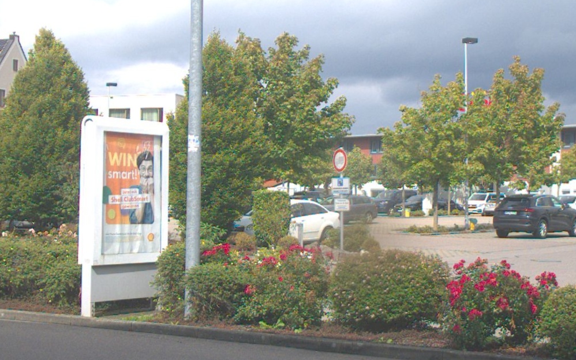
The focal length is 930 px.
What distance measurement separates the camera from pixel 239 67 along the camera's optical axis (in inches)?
1078

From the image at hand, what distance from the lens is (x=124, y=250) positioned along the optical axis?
13232 mm

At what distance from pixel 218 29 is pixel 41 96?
8.51m

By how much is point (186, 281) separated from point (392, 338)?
336 centimetres

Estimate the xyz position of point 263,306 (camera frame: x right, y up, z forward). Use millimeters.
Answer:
(-302, -1472, 11357)

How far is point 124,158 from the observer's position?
13.3 meters

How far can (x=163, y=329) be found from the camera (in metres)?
11.1

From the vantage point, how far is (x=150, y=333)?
1115 cm

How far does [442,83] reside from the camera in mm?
38916

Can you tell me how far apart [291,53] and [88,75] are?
746 centimetres

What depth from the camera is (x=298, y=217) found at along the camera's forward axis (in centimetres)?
2951

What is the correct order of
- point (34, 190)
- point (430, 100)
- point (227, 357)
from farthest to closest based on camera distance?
1. point (430, 100)
2. point (34, 190)
3. point (227, 357)

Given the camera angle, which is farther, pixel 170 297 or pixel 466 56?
pixel 466 56

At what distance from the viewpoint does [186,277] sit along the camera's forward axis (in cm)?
1174

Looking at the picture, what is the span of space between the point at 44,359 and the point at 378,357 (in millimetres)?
3375

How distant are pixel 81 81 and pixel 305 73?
8.29 m

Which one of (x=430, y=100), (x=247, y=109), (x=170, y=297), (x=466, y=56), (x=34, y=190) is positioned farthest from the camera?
(x=466, y=56)

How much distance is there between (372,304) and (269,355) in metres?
1.35

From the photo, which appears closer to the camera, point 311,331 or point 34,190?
point 311,331

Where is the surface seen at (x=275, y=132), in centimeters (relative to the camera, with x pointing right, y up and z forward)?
(-42, 147, 3007)

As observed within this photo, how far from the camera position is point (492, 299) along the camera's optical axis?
9239 millimetres

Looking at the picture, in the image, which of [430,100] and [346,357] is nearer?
[346,357]

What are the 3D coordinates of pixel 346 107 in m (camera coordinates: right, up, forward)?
(2.03, 2.40, 32.46)
